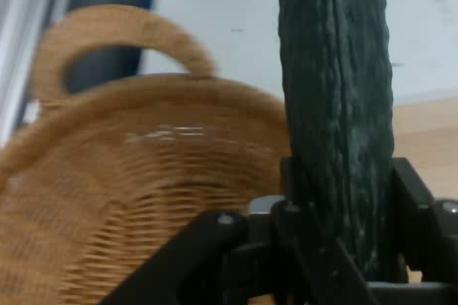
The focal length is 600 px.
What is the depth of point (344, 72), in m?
0.146
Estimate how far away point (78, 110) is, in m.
0.347
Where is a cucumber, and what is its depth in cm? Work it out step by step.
Pixel: (332, 53)
Endpoints: (283, 65), (389, 57)
Span in pixels = √((389 - 283)² + (65 - 57)²) = 106 px
Real span ≈ 2.8 cm
Depth = focal length · real span / span in pixels = 600 · 2.8 / 106 = 15.8 cm
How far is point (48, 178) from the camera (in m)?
0.366
